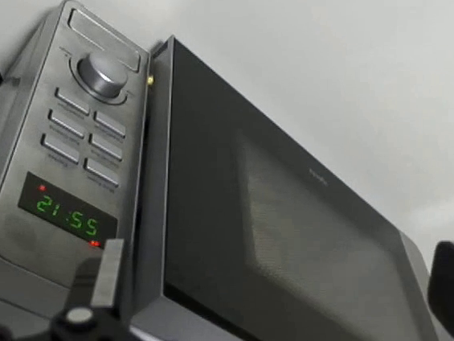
Q1. A scanner reads this picture one horizontal line at a time, beginning with the bottom line. Which of the round knob or the dark display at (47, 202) does it reach first?
A1. The dark display.

Q2. Suppose a toy car drives from the round knob straight to the photo's left side. Does it have to cross the middle of the photo?
A2. No.

